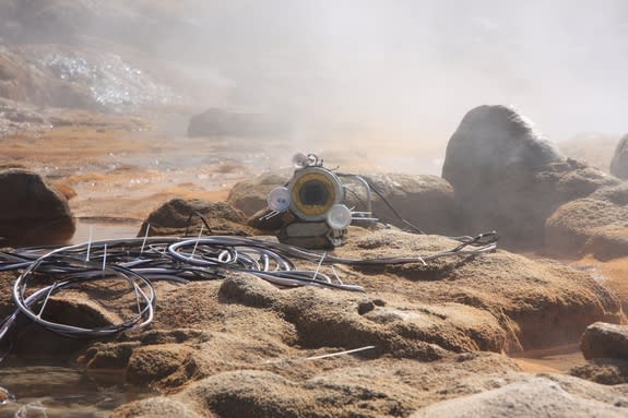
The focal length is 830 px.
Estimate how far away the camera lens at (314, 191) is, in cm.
599.6
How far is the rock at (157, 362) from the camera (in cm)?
359.8
